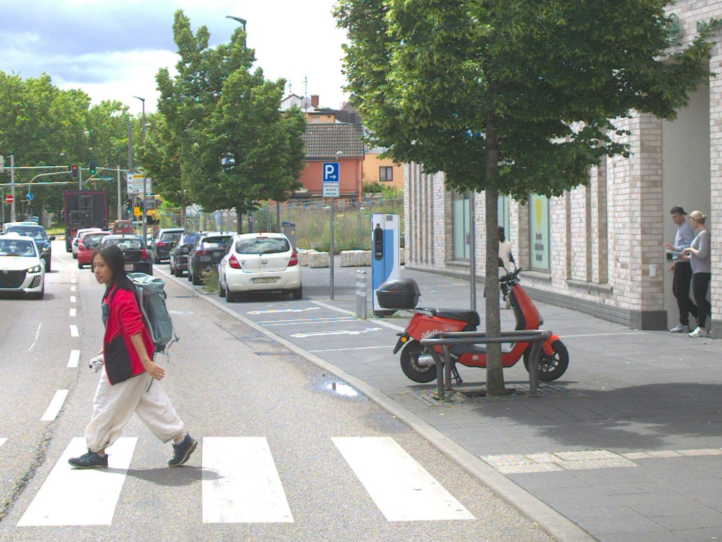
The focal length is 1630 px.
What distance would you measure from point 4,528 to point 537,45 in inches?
291

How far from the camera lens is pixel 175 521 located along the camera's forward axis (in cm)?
903

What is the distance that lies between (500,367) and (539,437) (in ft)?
10.8

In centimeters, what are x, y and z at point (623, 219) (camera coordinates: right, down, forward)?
(416, -82, 2586)

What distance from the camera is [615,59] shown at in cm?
1448

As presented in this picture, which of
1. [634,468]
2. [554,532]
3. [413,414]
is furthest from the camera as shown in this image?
[413,414]

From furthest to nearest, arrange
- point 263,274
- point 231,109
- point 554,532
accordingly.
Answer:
point 231,109 > point 263,274 > point 554,532

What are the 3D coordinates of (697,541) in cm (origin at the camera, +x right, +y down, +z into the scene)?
(167, 133, 813)

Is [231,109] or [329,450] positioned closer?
[329,450]

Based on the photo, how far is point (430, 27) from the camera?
13.4m

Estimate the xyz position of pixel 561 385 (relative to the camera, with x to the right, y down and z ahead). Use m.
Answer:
(2.02, 1.14, 16.43)

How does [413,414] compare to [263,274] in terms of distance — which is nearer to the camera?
[413,414]

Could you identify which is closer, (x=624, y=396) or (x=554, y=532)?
(x=554, y=532)

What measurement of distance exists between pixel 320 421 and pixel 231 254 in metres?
24.0

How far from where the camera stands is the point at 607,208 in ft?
87.9

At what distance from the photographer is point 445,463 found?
37.8ft

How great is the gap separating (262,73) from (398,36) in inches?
984

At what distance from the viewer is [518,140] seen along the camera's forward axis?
53.6 feet

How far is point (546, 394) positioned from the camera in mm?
15127

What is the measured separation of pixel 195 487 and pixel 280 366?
382 inches

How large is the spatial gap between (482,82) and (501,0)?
2.47 feet

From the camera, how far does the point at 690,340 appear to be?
846 inches

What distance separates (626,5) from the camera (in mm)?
14103
